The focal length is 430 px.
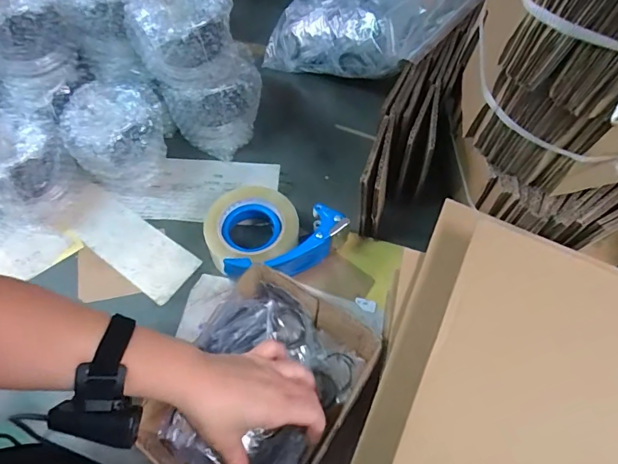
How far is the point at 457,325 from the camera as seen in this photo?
0.41 m

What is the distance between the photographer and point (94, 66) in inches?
22.23

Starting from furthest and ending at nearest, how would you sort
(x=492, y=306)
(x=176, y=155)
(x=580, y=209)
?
(x=176, y=155), (x=580, y=209), (x=492, y=306)

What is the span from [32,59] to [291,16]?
387 mm

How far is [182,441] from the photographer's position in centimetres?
42.7

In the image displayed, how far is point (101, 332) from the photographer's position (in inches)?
12.92

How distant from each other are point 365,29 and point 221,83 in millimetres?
223

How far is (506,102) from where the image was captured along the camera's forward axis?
0.44 metres

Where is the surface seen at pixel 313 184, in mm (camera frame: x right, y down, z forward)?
(6, -69, 628)

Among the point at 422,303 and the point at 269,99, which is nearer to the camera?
the point at 422,303

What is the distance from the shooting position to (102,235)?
560 mm

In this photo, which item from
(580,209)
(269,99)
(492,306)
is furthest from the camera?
(269,99)

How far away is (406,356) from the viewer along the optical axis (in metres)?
0.41

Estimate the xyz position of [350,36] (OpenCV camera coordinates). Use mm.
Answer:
(59, -283, 632)

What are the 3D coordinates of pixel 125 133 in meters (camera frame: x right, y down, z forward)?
(-0.224, -0.119, 0.514)

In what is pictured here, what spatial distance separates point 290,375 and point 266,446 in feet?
0.26

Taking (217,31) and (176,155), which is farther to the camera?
(176,155)

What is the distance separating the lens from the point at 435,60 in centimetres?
57.1

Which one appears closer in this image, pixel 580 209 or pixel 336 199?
pixel 580 209

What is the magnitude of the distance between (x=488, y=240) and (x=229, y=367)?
0.916ft

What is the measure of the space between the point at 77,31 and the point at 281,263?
0.38 meters

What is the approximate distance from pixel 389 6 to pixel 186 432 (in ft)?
1.97

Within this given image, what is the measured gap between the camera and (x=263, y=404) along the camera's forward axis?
37.1 centimetres
